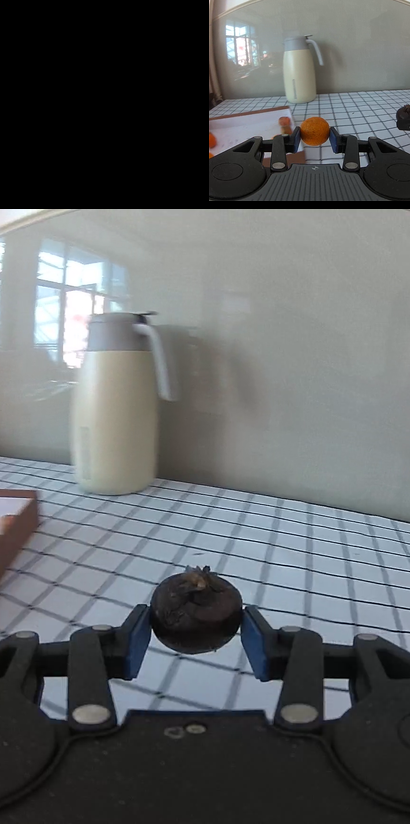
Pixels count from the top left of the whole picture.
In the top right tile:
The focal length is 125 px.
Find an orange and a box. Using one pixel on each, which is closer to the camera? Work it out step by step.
Orange: pixel (315, 131), depth ≈ 13.5 cm
Box: pixel (237, 114), depth ≈ 34.2 cm
Depths: 13.5 < 34.2
Closer: orange
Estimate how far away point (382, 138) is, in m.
0.27
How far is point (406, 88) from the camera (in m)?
0.61
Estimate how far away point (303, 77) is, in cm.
47.7
